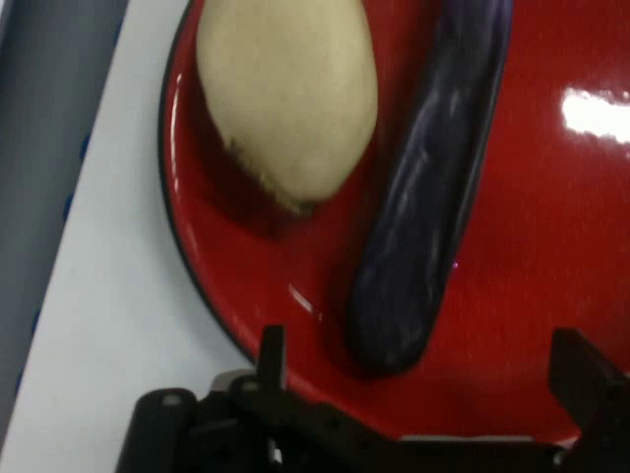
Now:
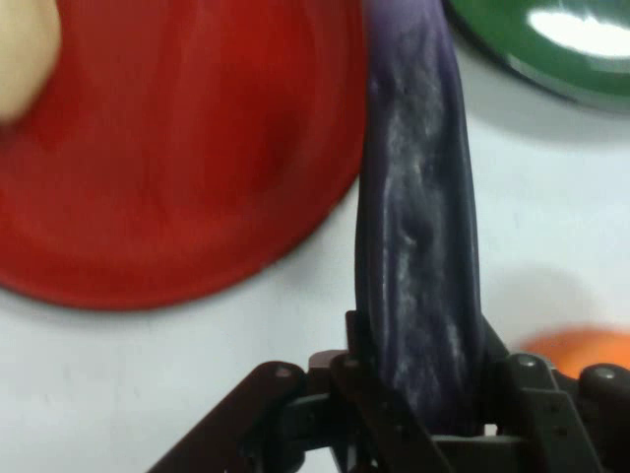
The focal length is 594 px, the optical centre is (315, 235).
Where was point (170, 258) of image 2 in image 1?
[486, 366]
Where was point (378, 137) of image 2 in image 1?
moved
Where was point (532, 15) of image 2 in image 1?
out of view
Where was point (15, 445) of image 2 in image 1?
out of view
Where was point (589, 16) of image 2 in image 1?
out of view
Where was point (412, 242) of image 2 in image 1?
moved
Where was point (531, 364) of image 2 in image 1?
on the gripper
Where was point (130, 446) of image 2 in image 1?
out of view
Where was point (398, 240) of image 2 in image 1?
moved
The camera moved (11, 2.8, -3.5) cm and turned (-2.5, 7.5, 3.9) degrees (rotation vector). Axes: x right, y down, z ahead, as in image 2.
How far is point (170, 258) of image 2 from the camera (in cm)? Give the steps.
Match in image 1: (486, 366)
Lens distortion: small
With the camera's turn undone = (486, 366) rotated by (2.5, -7.5, -3.9) degrees = (411, 327)
Parallax in x = 411 − 170 = 241 px
Pixels from centre = 411 − 315 = 96 px
Depth = (focal length × move right − pixels from centre × move ahead) / parallax = (594 × 11 − 96 × (-3.5)) / 241 = (6534 − (-336)) / 241 = 6870 / 241 = 28.5 cm
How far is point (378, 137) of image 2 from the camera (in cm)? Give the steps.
Match in image 1: it moved, so can't triangulate
Depth by eye ≈ 16.0 cm
